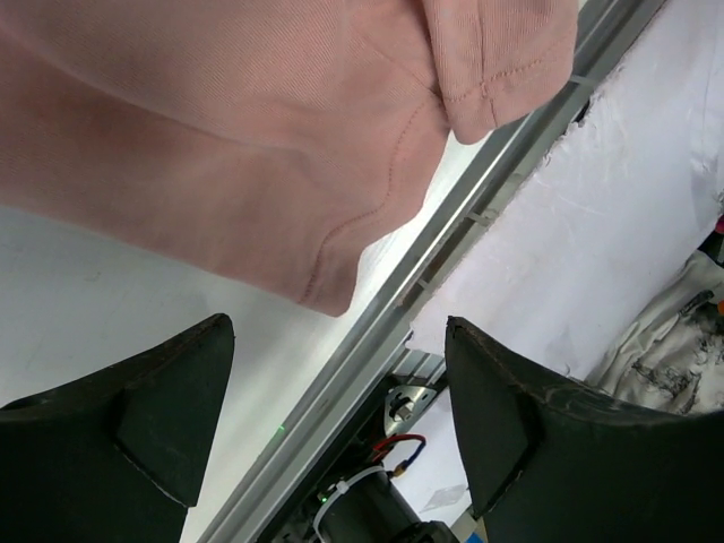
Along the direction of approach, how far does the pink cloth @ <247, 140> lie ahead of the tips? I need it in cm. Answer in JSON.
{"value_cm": 3.2}
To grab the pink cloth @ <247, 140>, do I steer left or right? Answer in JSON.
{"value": "left"}
